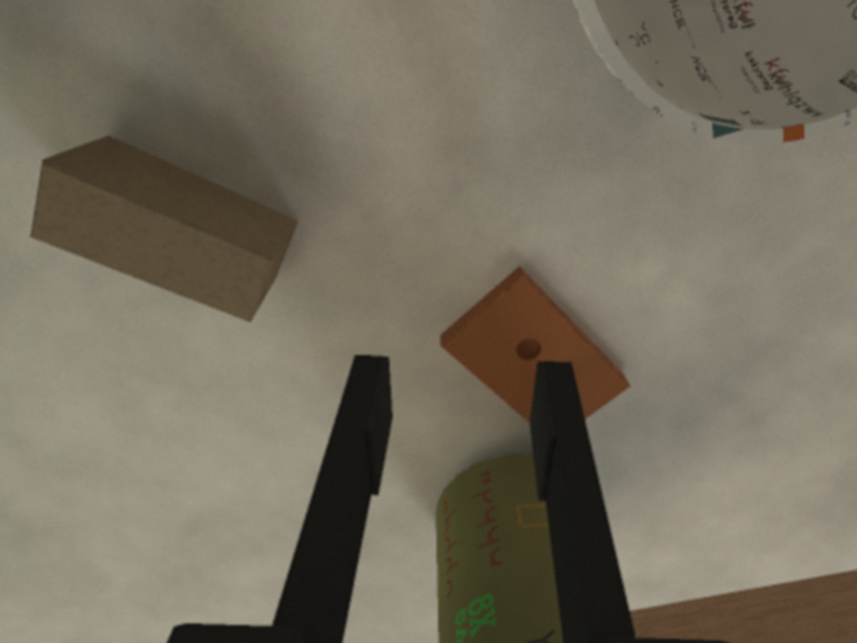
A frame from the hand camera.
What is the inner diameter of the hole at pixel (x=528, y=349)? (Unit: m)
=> 0.009 metres
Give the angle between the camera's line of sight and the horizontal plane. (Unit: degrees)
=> 62°
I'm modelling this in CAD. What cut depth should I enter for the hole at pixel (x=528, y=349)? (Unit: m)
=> 0.004 metres
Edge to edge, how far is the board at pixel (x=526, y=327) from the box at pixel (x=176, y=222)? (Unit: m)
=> 0.058 metres
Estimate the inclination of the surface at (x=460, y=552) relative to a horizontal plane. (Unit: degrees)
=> 90°
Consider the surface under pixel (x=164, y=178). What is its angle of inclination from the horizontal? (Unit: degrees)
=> 90°
